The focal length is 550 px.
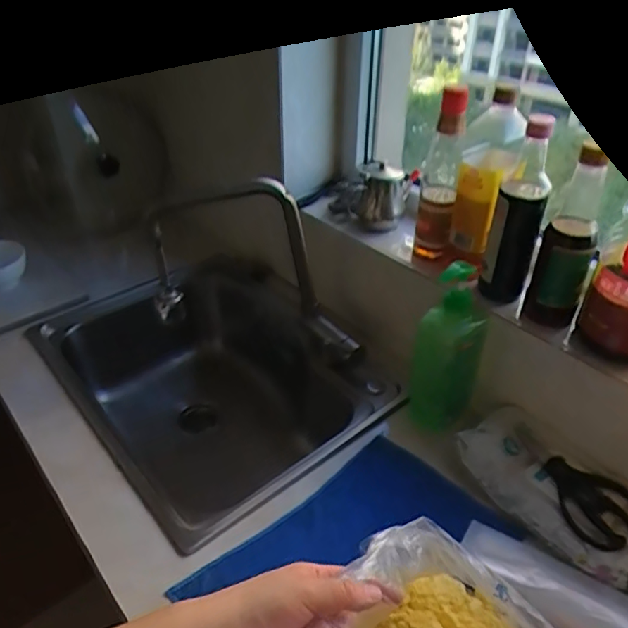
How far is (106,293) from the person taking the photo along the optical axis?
3.643ft

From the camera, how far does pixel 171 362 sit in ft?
3.938

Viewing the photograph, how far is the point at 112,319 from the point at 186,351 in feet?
0.680

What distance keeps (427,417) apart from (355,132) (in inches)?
22.10

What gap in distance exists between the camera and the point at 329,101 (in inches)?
41.29

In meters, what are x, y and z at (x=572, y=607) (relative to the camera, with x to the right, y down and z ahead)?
(0.263, 0.300, 0.556)

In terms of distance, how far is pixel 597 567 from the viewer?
62.0 cm

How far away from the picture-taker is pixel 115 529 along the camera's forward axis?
2.250 ft

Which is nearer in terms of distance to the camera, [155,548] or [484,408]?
[155,548]

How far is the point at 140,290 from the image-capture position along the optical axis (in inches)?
45.67

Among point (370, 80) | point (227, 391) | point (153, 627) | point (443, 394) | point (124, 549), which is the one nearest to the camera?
point (153, 627)

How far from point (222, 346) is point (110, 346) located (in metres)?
0.236

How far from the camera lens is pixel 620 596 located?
60.9 centimetres

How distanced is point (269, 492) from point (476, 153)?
0.557m

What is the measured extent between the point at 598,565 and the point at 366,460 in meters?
0.308

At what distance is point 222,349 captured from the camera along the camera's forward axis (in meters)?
1.217

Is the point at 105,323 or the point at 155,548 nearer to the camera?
the point at 155,548

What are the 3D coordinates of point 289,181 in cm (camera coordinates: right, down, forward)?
(-4.8, -26.0, 107.3)

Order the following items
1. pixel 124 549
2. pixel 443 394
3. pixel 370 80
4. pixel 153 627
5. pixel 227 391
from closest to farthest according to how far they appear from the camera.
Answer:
pixel 153 627 < pixel 124 549 < pixel 443 394 < pixel 370 80 < pixel 227 391

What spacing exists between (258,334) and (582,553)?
747mm

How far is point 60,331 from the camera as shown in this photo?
106.2 cm

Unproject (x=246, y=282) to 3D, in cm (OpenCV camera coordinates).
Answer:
(-15.4, -7.1, 123.2)

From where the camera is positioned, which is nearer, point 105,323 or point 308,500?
point 308,500
